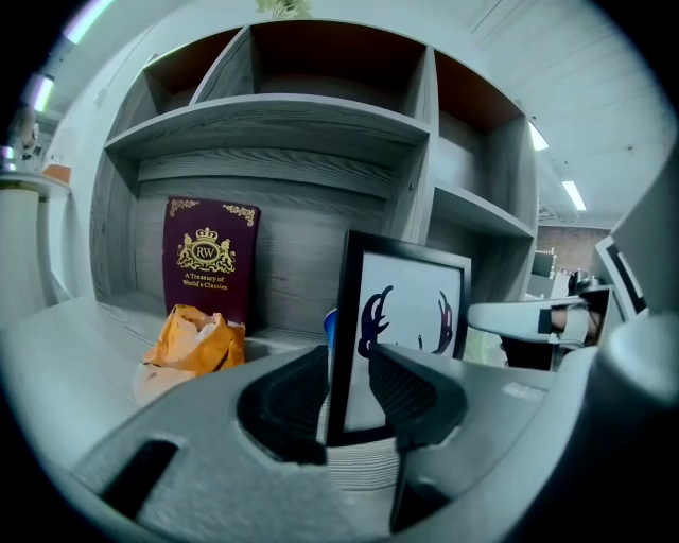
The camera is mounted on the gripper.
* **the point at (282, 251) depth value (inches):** 11
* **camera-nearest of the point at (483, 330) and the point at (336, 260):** point at (483, 330)
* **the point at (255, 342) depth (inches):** 9
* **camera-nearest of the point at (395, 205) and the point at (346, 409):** point at (346, 409)
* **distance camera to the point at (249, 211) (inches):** 8
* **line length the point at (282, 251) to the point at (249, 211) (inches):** 4
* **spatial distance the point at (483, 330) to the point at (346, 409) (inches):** 6
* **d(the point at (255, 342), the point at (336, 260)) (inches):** 8
